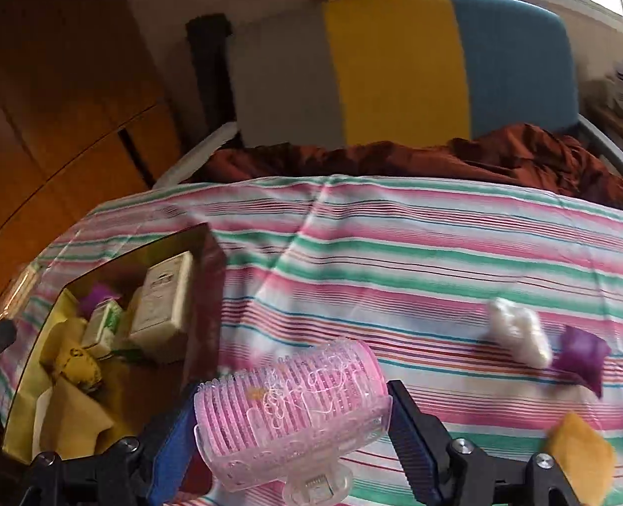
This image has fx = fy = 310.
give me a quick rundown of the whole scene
A gripper is over a table covered with a striped cloth, with a pink see-through ridged cylinder between its jaws. An open box holding small cartons and yellowish items is on the left, and a few small soft-looking things lie on the right. A chair with a grey, yellow and blue back stands behind the table.
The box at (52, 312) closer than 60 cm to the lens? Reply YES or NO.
YES.
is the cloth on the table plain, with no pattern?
No, it's striped.
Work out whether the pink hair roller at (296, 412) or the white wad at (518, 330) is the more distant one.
The white wad.
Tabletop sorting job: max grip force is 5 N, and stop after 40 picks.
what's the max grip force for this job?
The max grip force is 5 N.
